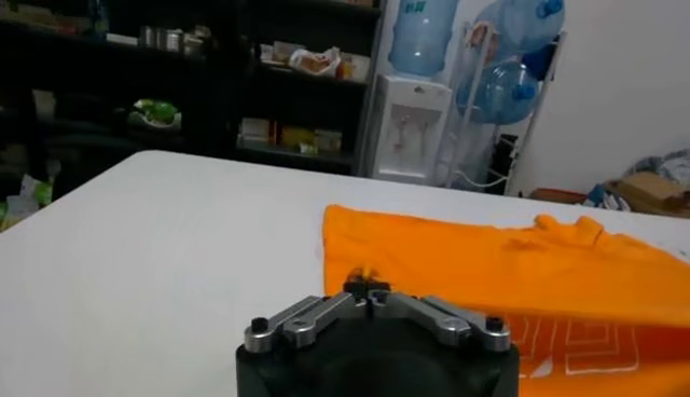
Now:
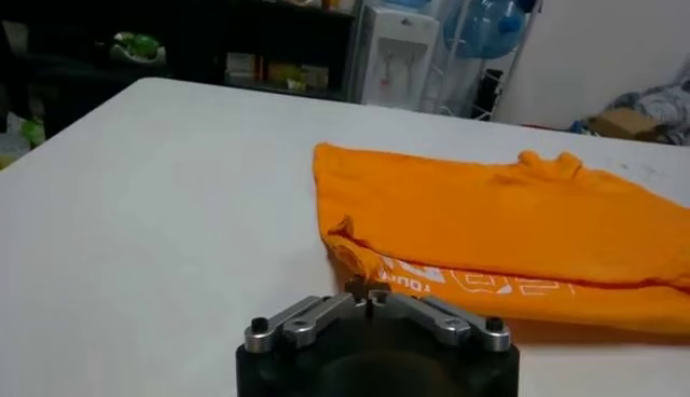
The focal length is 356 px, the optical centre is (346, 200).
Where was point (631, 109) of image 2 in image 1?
[654, 173]
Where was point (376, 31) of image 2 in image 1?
[389, 99]
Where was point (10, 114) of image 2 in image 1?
[25, 177]
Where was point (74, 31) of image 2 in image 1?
[96, 99]
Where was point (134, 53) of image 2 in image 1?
[152, 118]
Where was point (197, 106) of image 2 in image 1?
[194, 182]
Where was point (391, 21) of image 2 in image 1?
[404, 89]
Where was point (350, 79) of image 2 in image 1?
[363, 144]
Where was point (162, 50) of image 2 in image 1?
[179, 115]
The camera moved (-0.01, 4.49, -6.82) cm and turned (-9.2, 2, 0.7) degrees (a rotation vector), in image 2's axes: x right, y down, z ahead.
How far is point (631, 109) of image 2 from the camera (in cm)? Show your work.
Same point in image 1: (654, 173)
Lens distortion: small
Corrected for the turn = (654, 173) rotated by (9.2, -2, -0.7) degrees = (640, 112)
Disparity in x = 640 − 631 = 9 px, too small to triangulate
Depth ≈ 218.7 cm
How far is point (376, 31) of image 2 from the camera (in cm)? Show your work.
Same point in image 1: (389, 99)
Lens distortion: small
Corrected for the turn = (389, 99) rotated by (9.2, -2, -0.7) degrees = (377, 34)
Disparity in y = 34 − 31 = 3 px, too small to triangulate
Depth ≈ 153.9 cm
